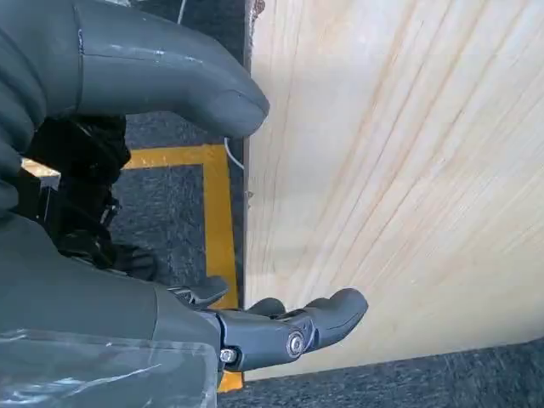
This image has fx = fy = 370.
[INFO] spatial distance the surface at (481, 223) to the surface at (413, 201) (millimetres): 72
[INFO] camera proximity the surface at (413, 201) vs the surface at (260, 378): surface at (413, 201)
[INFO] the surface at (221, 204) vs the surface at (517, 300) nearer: surface at (517, 300)
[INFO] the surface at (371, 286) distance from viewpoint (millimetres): 310
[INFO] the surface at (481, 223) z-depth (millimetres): 238
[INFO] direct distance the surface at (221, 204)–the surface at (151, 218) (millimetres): 152
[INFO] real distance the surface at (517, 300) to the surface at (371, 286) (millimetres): 249
